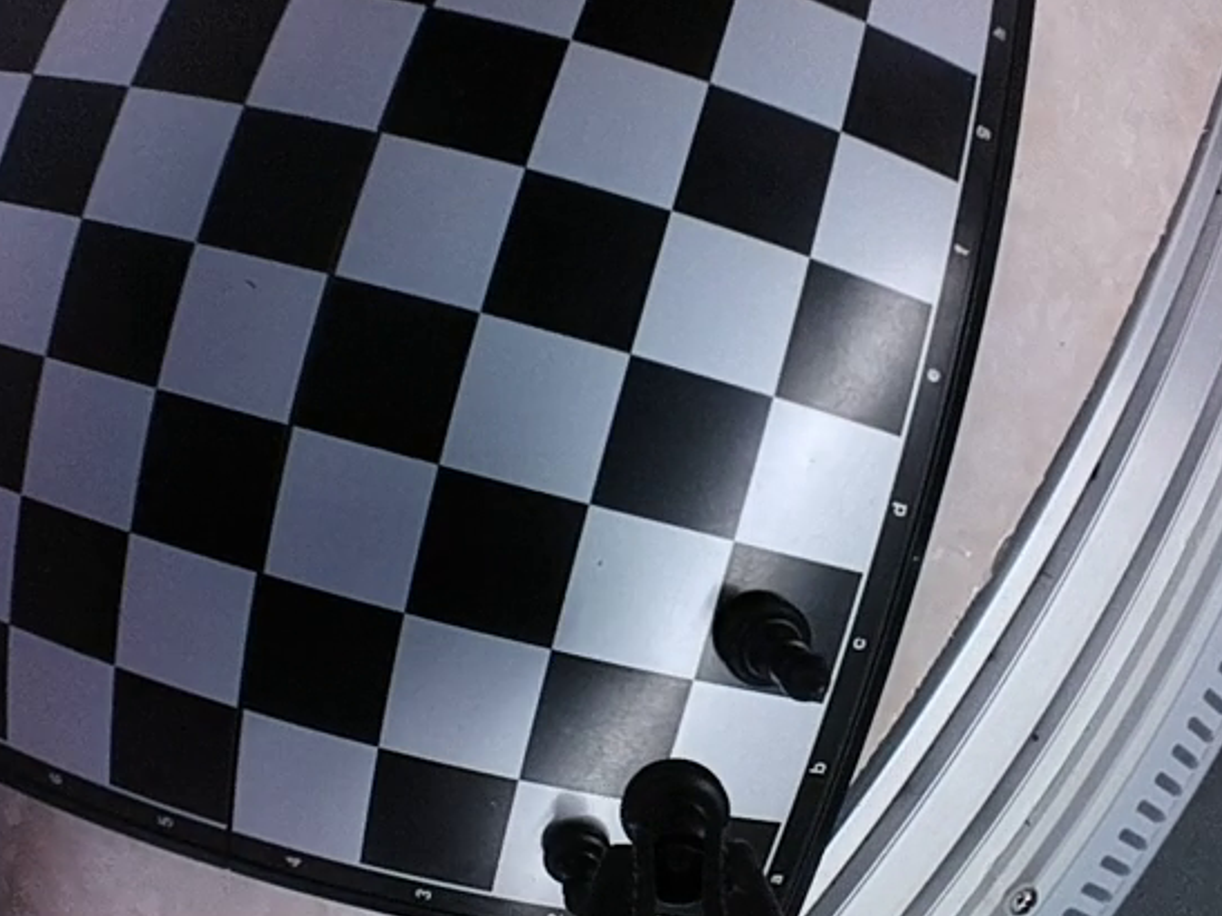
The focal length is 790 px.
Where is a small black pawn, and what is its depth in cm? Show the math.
Pixel: (760, 628)
Endpoints: (760, 685), (788, 602)
Span in the image = √((788 - 760)² + (685 - 602)²) = 88 px
Physical span ≈ 1.8 cm
Distance from the camera = focal length × physical span / span in the image = 790 × 1.8 / 88 = 16.2 cm
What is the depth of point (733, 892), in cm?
7.7
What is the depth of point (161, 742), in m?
0.147
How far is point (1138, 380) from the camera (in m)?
0.203
